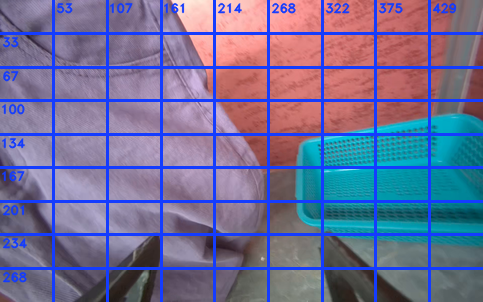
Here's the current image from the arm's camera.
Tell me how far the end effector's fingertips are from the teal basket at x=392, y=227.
~0.308 meters
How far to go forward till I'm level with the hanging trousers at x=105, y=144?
~0.090 meters
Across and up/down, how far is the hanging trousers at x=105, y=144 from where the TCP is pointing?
left: 0.129 meters and up: 0.014 meters
